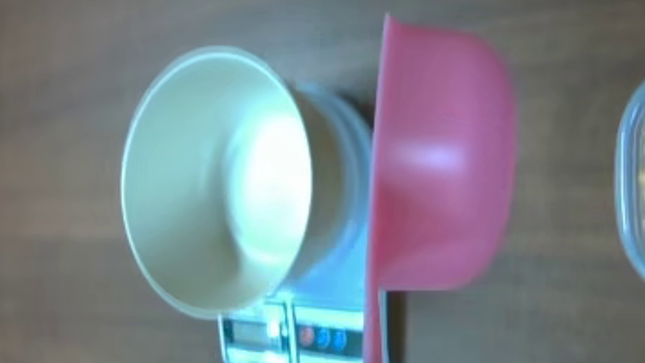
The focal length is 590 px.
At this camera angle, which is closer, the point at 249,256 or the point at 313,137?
the point at 313,137

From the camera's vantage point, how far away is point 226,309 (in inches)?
14.67

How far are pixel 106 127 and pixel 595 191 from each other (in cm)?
47.4

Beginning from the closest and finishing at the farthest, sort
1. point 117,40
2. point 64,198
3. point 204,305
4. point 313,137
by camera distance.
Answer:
1. point 313,137
2. point 204,305
3. point 117,40
4. point 64,198

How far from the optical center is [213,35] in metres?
0.53

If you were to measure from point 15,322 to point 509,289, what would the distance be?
585mm

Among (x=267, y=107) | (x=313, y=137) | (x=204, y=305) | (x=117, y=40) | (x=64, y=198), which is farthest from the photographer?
(x=64, y=198)

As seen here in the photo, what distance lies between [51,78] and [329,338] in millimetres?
455

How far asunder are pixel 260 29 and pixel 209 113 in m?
0.10

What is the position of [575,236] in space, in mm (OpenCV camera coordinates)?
(151, 33, 340)

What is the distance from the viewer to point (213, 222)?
453 millimetres

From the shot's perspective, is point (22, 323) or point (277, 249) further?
point (22, 323)

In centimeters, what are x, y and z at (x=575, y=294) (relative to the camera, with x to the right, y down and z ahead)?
(15.1, 6.8, 33.8)

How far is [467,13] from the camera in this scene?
388 millimetres

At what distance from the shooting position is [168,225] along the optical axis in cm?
43.8

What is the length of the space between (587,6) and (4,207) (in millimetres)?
668

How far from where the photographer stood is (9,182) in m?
0.72

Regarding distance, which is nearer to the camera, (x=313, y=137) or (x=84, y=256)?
(x=313, y=137)

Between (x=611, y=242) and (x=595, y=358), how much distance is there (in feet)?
0.23

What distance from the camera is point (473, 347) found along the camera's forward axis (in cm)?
37.4

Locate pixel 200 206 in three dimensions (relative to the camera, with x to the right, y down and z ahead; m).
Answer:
(-0.090, 0.019, 0.452)

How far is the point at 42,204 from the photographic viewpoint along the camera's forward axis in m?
0.68

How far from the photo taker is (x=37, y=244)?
680mm
